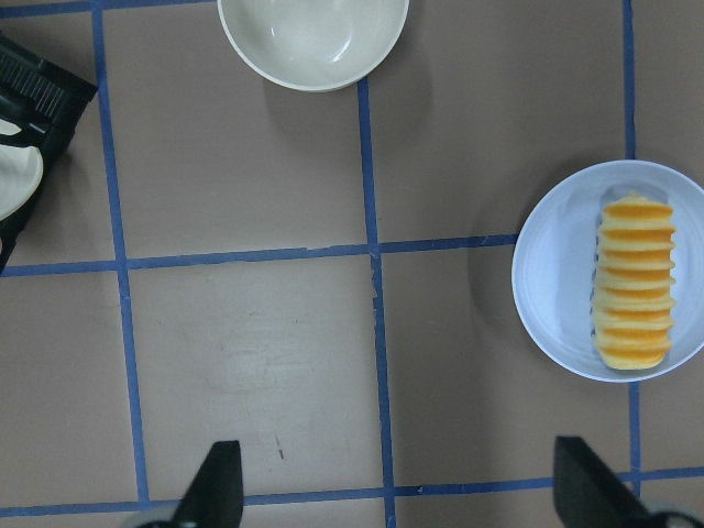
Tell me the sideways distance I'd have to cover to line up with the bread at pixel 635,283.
Right: 8.9 inches.
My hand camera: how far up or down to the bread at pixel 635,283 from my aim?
Up: 0.4 inches.
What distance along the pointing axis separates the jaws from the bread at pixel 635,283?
11.1 inches.
